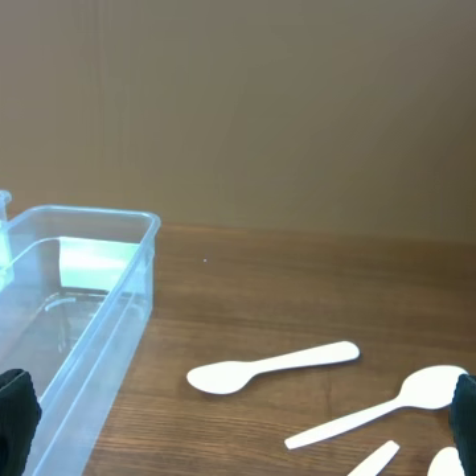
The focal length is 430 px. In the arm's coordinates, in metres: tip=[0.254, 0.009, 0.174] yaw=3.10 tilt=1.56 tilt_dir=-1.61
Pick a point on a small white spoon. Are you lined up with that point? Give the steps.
Small white spoon: at (222, 377)
Spot straight below the gripper: below the image
Error right in the image ≈ -0.007 m
Error up in the image ≈ 0.201 m
Image right, in the arm's axes = (cos(yaw), sin(yaw)) = (cos(3.10), sin(3.10)) = (-0.999, 0.042)
Image up, in the arm's axes = (-sin(yaw), cos(yaw)) = (-0.042, -0.999)
Move = error right × image right + error up × image up = -0.007 × (-0.999, 0.042) + 0.201 × (-0.042, -0.999) = (-0.001, -0.201) m
New position = tip + move = (0.254, 0.009) + (-0.001, -0.201) = (0.253, -0.192) m
Length of the move = √((-0.001)² + (-0.201)²) = 0.201 m
Lined up (within 0.02 m)? 0.201 ≥ 0.02, so no
